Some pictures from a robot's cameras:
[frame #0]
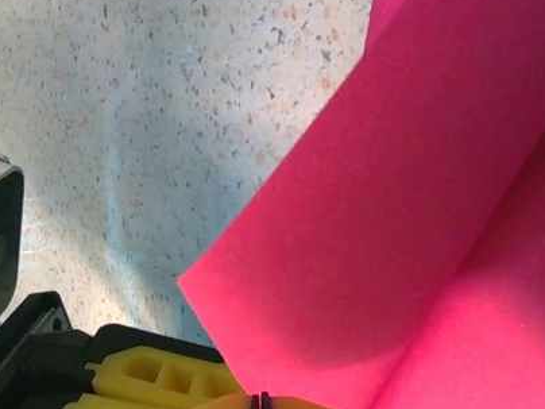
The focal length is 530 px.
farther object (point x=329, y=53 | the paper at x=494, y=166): Point x=329, y=53
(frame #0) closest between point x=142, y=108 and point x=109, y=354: Point x=109, y=354
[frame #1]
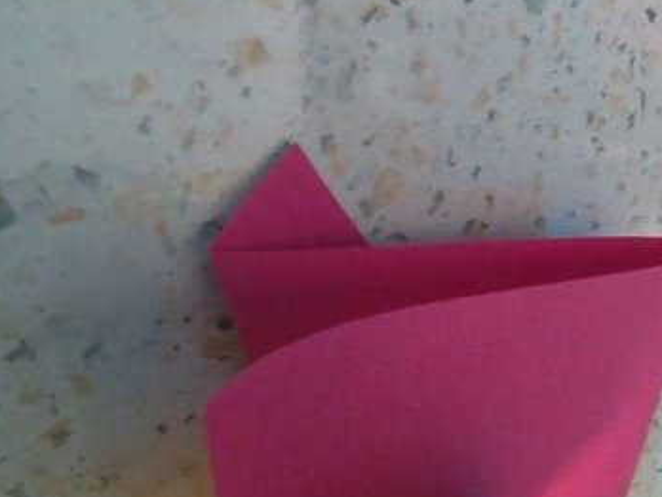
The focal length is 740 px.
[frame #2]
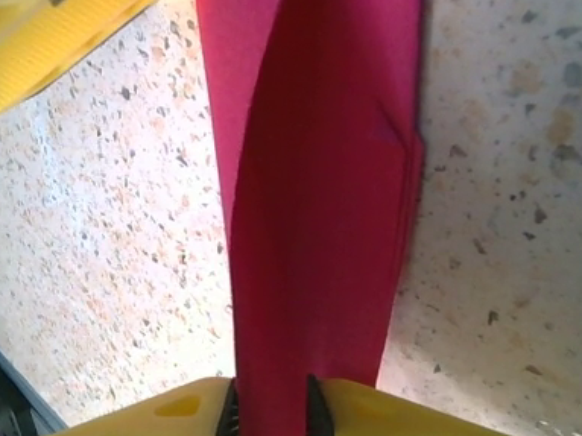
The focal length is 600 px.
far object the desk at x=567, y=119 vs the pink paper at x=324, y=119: The pink paper
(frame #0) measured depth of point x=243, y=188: 6 inches
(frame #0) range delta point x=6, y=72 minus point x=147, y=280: 4 inches
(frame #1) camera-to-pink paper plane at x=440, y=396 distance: 3 inches
